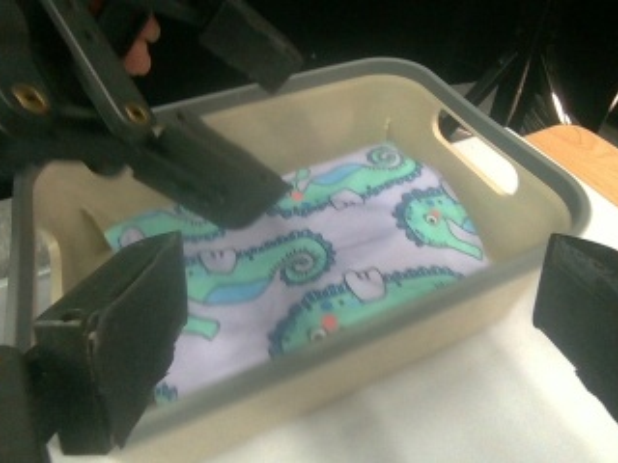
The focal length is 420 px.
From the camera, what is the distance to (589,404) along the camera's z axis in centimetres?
22.1

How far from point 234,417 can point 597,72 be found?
4.402ft

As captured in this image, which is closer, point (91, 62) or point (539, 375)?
point (91, 62)

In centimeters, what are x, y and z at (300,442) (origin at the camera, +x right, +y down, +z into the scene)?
(-0.4, 10.9, 21.5)

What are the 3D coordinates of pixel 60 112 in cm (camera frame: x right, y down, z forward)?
(-6.5, -3.1, 11.0)

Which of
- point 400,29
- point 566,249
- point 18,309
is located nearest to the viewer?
point 566,249

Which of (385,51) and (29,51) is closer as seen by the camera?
(29,51)

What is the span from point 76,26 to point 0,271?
1.205m

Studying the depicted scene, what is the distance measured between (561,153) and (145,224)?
37.6 centimetres

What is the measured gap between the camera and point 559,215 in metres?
0.217

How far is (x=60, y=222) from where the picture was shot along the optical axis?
0.816 ft

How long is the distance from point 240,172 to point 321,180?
0.172 metres

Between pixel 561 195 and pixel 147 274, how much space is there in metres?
0.214

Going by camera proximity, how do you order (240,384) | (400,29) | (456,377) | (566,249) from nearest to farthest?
(566,249) → (240,384) → (456,377) → (400,29)

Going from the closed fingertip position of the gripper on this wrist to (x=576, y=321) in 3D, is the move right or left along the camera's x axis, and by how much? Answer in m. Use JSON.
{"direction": "right", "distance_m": 0.040}

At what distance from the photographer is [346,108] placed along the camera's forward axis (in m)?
0.324

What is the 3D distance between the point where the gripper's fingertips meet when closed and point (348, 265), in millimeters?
122

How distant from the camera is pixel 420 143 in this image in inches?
12.41

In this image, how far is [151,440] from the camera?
0.480ft

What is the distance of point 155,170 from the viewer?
11.9 centimetres

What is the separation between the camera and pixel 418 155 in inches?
12.53

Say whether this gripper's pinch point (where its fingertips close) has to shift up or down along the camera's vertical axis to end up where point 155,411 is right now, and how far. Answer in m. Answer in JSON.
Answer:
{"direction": "down", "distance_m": 0.056}

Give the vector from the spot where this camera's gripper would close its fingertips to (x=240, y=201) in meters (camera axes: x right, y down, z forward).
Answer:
(-0.031, -0.015, 0.011)

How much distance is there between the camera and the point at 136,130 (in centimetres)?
10.9

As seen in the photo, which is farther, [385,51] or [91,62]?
[385,51]

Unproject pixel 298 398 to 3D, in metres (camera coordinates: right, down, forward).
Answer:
(-0.005, 0.078, 0.197)

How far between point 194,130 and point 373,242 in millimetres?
147
